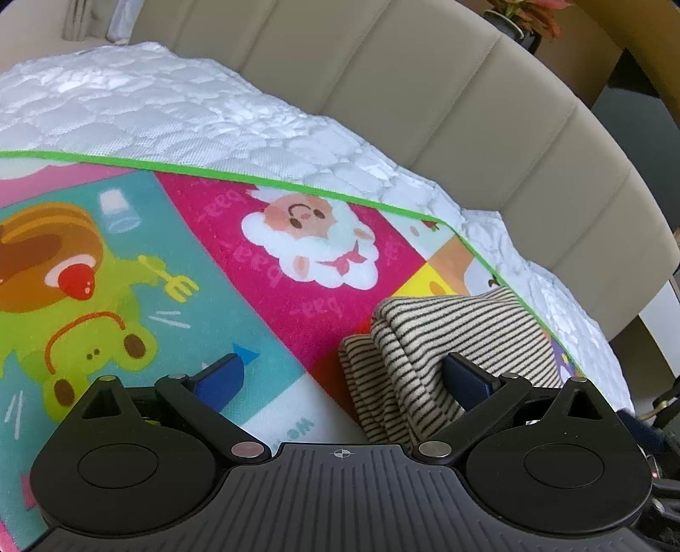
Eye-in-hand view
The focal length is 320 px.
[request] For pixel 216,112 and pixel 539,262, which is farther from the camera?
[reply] Pixel 539,262
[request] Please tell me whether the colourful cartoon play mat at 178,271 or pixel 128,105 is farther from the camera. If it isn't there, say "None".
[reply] Pixel 128,105
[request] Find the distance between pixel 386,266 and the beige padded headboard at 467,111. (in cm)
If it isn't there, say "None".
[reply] Approx. 36.9 cm
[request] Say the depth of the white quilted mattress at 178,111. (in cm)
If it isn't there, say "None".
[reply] Approx. 30.3 cm
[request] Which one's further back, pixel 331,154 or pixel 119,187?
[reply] Pixel 331,154
